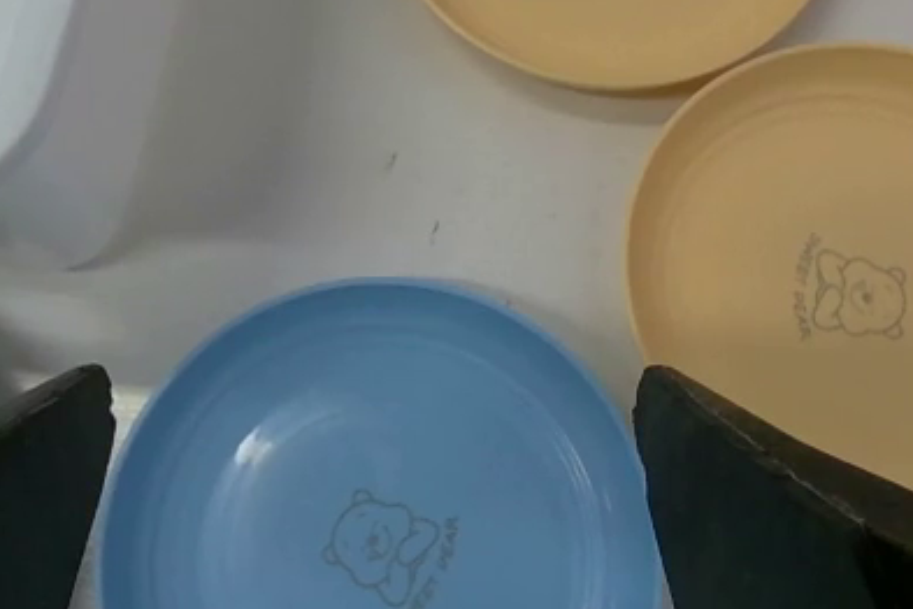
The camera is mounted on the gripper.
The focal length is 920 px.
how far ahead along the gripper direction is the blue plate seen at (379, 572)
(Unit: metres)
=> 0.050 metres
